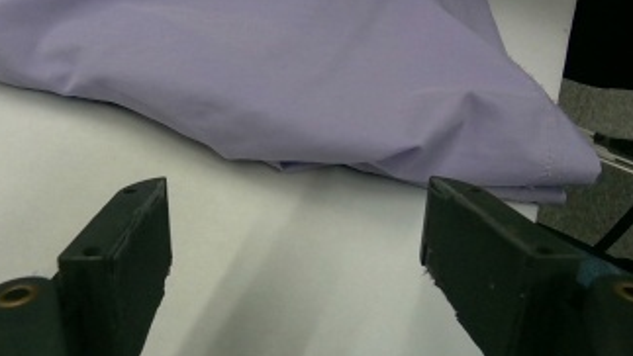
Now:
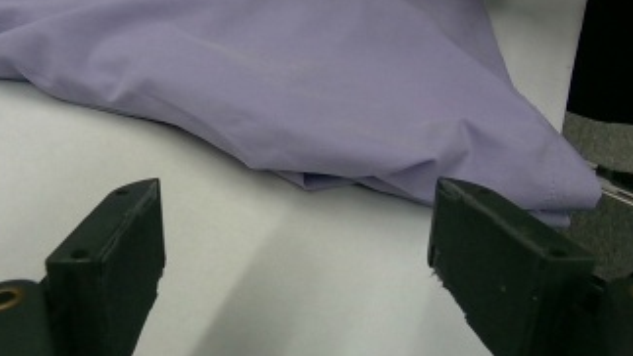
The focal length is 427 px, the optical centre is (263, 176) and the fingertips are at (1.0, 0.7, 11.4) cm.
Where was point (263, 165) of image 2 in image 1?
[239, 155]
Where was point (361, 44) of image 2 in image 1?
[343, 12]
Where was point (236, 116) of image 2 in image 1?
[205, 108]
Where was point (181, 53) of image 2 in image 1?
[142, 36]
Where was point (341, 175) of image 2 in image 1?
[323, 161]
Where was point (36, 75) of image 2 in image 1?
out of view
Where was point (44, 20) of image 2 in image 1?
out of view
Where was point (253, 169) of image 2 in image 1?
[228, 159]
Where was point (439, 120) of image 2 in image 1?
[428, 94]
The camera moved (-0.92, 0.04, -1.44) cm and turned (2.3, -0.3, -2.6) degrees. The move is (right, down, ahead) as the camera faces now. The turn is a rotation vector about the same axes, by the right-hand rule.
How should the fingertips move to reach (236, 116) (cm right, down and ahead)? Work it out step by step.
Match in image 1: (205, 108)
Lens distortion: small
Without the rotation = (205, 108) rotated by (-2.3, 0.3, 2.6) degrees = (210, 123)
Disparity in x = 210 - 236 = -26 px
Pixels from centre = 210 - 263 = -53 px
Depth = (focal length * move right - pixels from centre * move ahead) / disparity = (427 * (-0.92) - (-53) * (-1.44)) / (-26) = (-392.84 - 76.32) / (-26) = -469.16 / (-26) = 18.0 cm
Right of the camera = (x - centre x) * depth / focal length = (236 - 263) * 18.0 / 427 = -1.1 cm
Down from the camera = (y - centre y) * depth / focal length = (116 - 176) * 18.0 / 427 = -2.5 cm
From the fingertips = (right, down, depth) - fingertips = (-1.1, -2.5, 18.0) - (1.0, 0.7, 11.4) = (-2.1, -3.2, 6.6) cm
Would closing now pinch that exact spot? no
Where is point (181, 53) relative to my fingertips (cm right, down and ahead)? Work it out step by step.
Match in image 1: (142, 36)
Lens distortion: small
Without the rotation = (142, 36) rotated by (-2.3, 0.3, 2.6) degrees = (152, 50)
Disparity in x = 152 - 181 = -29 px
Pixels from centre = 152 - 263 = -111 px
Depth = (focal length * move right - pixels from centre * move ahead) / disparity = (427 * (-0.92) - (-111) * (-1.44)) / (-29) = (-392.84 - 159.84) / (-29) = -552.68 / (-29) = 19.1 cm
Right of the camera = (x - centre x) * depth / focal length = (181 - 263) * 19.1 / 427 = -3.7 cm
Down from the camera = (y - centre y) * depth / focal length = (53 - 176) * 19.1 / 427 = -5.5 cm
From the fingertips = (right, down, depth) - fingertips = (-3.7, -5.5, 19.1) - (1.0, 0.7, 11.4) = (-4.7, -6.2, 7.7) cm
Would closing now pinch that exact spot? no
